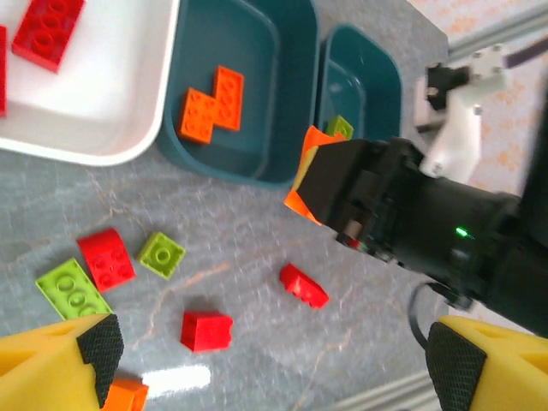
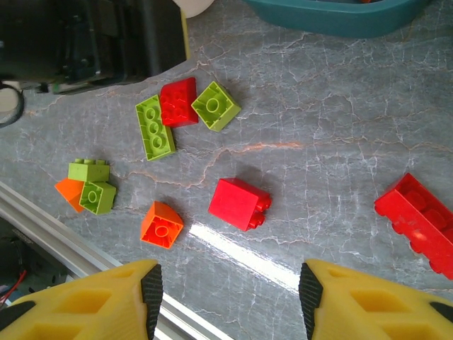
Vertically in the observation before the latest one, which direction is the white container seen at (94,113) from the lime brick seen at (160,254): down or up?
up
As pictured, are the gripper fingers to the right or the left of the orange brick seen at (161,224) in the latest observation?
right
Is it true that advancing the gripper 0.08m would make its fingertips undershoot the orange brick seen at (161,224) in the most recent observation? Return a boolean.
true
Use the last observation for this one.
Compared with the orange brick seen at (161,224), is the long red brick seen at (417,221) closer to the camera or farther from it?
closer
